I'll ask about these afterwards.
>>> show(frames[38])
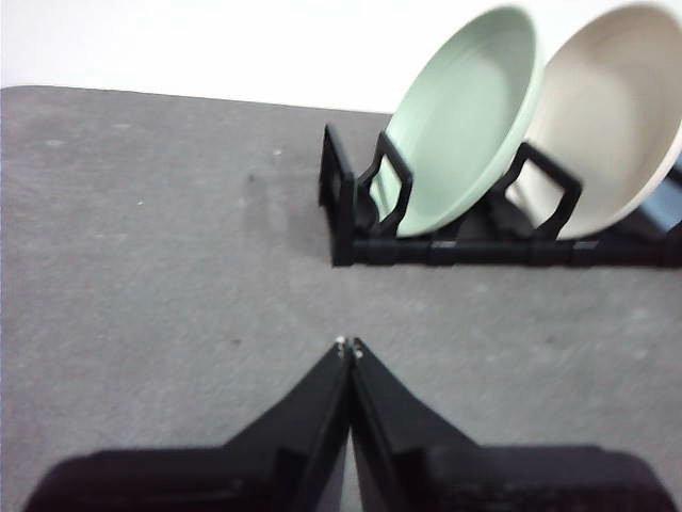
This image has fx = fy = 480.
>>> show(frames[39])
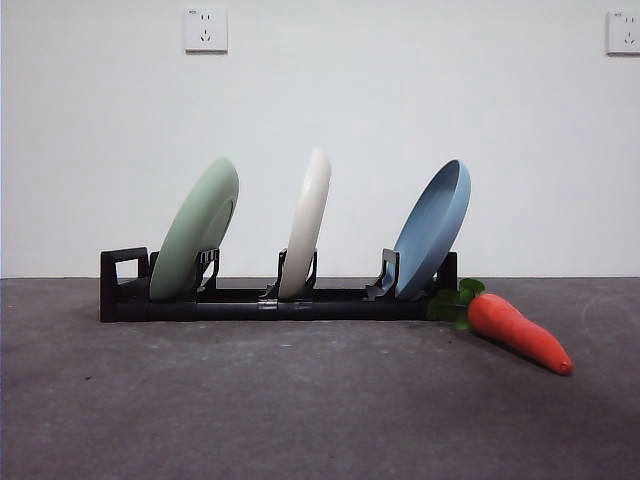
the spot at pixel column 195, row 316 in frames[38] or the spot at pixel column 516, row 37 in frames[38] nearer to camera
The spot at pixel column 195, row 316 in frames[38].
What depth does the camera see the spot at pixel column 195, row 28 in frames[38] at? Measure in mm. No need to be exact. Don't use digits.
Six hundred forty-nine millimetres.
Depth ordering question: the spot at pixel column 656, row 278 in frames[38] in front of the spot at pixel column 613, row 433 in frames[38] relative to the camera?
Nope.
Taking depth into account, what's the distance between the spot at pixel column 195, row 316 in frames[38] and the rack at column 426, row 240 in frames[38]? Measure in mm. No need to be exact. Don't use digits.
One hundred ninety-two millimetres.
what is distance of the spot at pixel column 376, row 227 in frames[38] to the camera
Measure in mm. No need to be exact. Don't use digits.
Four hundred five millimetres.
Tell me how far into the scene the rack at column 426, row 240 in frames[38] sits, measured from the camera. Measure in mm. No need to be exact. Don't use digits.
Four hundred one millimetres.
